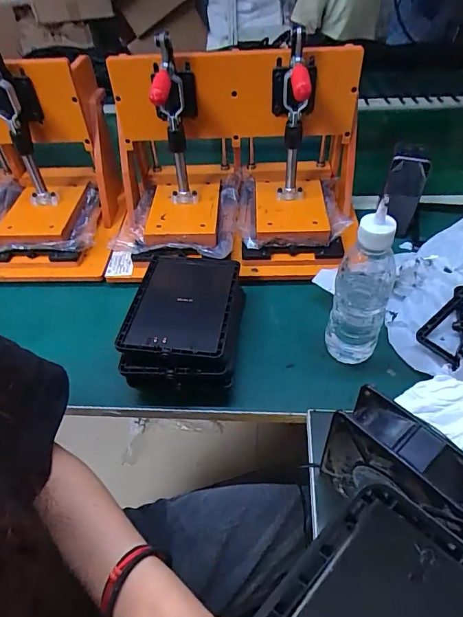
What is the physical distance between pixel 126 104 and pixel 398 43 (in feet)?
3.39

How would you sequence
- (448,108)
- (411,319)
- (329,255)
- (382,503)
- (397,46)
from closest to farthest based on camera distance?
(382,503), (411,319), (329,255), (448,108), (397,46)

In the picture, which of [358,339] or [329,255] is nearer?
[358,339]

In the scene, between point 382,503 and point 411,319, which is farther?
point 411,319

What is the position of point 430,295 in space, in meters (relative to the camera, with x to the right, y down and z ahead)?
(0.262, -0.018, 0.553)

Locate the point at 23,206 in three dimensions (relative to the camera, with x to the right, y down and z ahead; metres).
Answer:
(-0.330, -0.162, 0.666)

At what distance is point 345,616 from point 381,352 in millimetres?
365

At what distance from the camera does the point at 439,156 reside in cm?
117.4

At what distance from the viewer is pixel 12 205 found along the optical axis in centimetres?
67.6

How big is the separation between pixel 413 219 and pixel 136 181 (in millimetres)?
455

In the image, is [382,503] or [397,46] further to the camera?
[397,46]

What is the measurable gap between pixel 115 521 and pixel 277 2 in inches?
112.33

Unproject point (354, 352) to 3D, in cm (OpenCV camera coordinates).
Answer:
(14.3, 5.2, 48.9)

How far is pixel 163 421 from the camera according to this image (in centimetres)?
131.6

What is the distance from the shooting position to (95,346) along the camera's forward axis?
2.092 feet

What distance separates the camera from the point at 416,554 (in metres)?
0.16

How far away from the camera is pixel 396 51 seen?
1.24 metres

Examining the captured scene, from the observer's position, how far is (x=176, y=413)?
1.579 feet

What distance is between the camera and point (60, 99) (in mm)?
580

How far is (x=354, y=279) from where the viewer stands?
0.46 m

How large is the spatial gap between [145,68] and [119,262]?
26.0 centimetres

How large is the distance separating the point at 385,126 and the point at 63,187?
84.1cm

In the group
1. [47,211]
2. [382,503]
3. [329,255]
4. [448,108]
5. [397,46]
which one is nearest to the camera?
[382,503]
